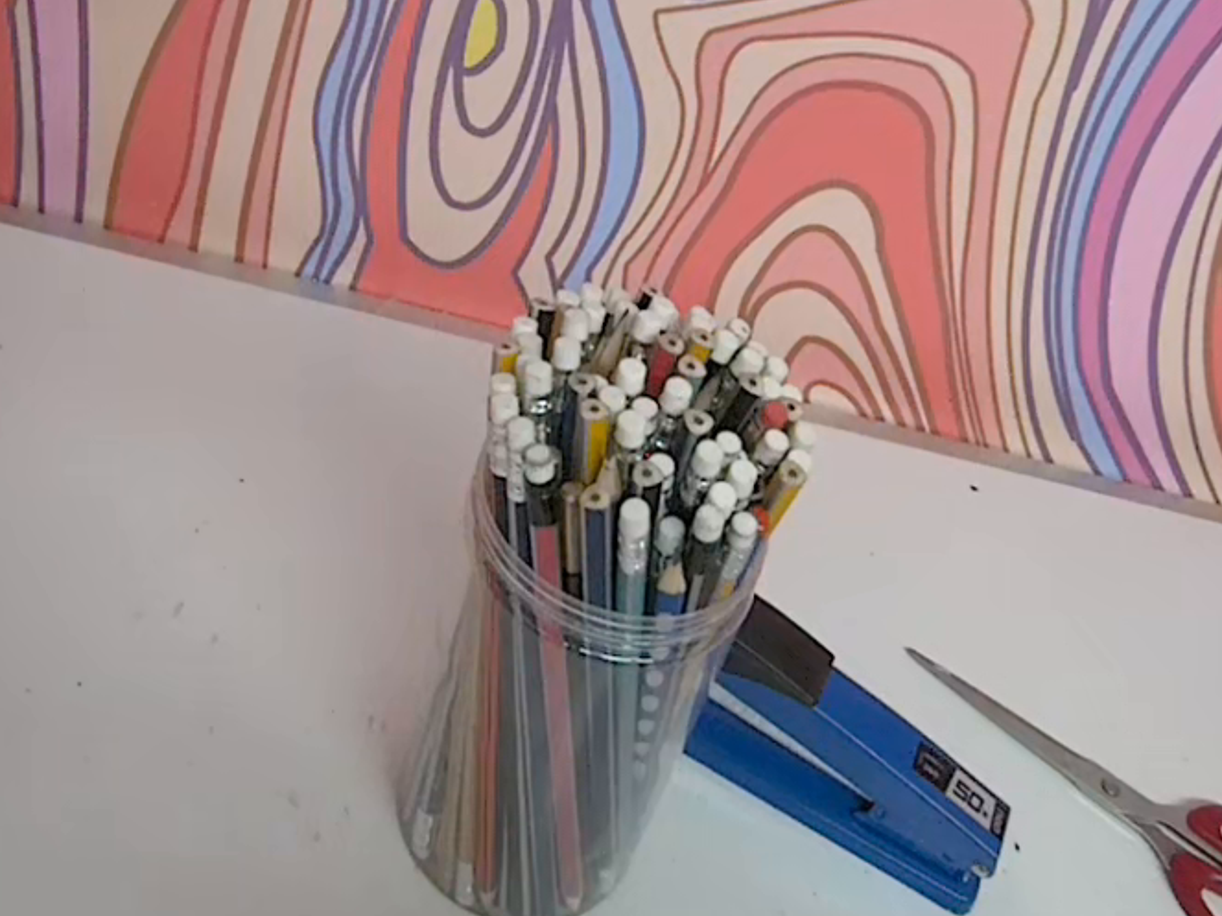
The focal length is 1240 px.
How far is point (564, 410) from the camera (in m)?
0.300
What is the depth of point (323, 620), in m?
0.471
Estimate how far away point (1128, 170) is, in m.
0.581
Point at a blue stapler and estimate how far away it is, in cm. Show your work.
Position in the image: (795, 734)
Edges: (816, 832), (890, 709)
Apparent span = √((890 - 816)² + (832 - 709)²) = 144 px
Actual span ≈ 5.3 cm
Depth = focal length × actual span / apparent span = 1240 × 5.3 / 144 = 45.6 cm
